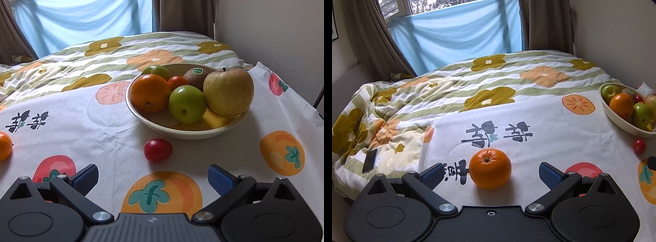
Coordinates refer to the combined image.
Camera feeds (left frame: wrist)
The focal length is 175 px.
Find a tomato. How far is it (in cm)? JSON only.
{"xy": [158, 150], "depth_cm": 20.8}
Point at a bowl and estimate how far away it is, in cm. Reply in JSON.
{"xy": [186, 132], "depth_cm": 20.1}
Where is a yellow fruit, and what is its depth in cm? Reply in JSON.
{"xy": [229, 92], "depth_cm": 19.7}
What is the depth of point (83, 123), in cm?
28.1
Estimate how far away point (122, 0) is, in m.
1.21
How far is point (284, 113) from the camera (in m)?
0.26
